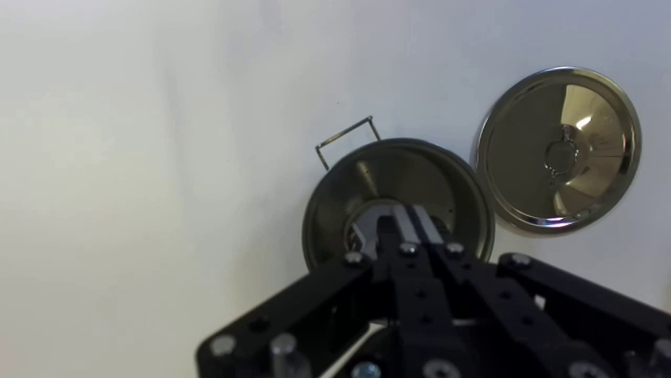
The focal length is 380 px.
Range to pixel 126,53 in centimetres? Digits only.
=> 21.3
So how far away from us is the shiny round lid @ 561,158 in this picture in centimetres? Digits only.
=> 22.8
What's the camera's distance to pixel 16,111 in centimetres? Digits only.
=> 21.7
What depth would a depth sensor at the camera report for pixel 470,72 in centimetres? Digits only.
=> 22.0
